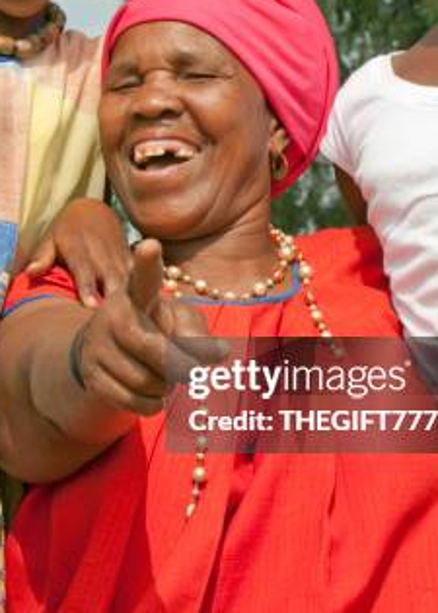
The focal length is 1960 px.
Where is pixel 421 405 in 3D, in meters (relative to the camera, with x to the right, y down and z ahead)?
(0.31, 0.15, 2.96)

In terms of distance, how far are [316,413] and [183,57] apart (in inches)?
23.6

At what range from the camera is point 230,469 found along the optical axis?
2838mm

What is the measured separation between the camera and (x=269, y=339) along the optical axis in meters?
2.99

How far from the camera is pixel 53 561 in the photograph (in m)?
2.81

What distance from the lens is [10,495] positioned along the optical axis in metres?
2.95

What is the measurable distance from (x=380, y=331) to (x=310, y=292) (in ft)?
0.46

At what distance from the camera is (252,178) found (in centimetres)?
314

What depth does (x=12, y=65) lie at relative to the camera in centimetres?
304

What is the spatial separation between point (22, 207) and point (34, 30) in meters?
0.32

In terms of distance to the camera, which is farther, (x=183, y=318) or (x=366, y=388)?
(x=366, y=388)

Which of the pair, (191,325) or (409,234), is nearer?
(191,325)

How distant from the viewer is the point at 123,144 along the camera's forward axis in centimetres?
304

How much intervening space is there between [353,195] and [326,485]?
70 centimetres

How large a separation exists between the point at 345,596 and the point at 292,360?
0.39 m

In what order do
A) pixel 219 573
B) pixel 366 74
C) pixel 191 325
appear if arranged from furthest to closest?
pixel 366 74 → pixel 219 573 → pixel 191 325

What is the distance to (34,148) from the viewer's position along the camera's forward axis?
3.02 metres

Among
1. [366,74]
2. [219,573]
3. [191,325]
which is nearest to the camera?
[191,325]

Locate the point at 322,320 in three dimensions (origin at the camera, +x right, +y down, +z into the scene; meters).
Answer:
(0.16, 0.02, 3.06)

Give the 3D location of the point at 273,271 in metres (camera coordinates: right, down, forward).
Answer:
(0.09, -0.06, 3.15)

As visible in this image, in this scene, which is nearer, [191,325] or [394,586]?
[191,325]

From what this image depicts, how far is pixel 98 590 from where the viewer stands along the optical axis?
2736mm

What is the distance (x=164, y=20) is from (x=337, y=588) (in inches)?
36.8
